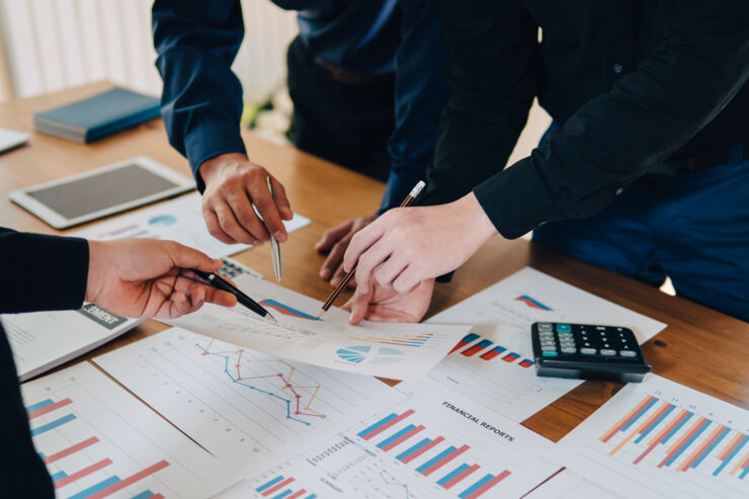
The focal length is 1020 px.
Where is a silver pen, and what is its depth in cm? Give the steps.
Pixel: (274, 242)
Edge pixels: (268, 176), (279, 282)
Span in pixels = √((279 - 268)² + (282 - 176)²) = 107 px
Actual span ≈ 11.6 cm
Distance = focal length · actual span / span in pixels = 1020 · 11.6 / 107 = 110.6 cm
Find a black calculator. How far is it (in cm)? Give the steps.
Pixel: (587, 352)
Edge pixels: (533, 343), (650, 366)
Span in pixels = √((650 - 533)² + (366 - 343)²) = 119 px
Actual span ≈ 11.2 cm
Distance = focal length · actual span / span in pixels = 1020 · 11.2 / 119 = 96.0 cm
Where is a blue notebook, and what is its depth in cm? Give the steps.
Pixel: (97, 115)
Edge pixels: (33, 127), (158, 103)
Span in pixels = √((158 - 33)² + (127 - 103)²) = 127 px
Actual span ≈ 19.0 cm
Distance = focal length · actual span / span in pixels = 1020 · 19.0 / 127 = 152.6 cm
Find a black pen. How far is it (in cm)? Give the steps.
Pixel: (234, 292)
Edge pixels: (193, 268), (275, 320)
Span in pixels = √((275 - 193)² + (320 - 268)²) = 97 px
Actual span ≈ 9.4 cm
Distance = focal length · actual span / span in pixels = 1020 · 9.4 / 97 = 98.8 cm
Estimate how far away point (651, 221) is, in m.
1.16
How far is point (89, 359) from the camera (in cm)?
97.5
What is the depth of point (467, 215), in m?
0.99
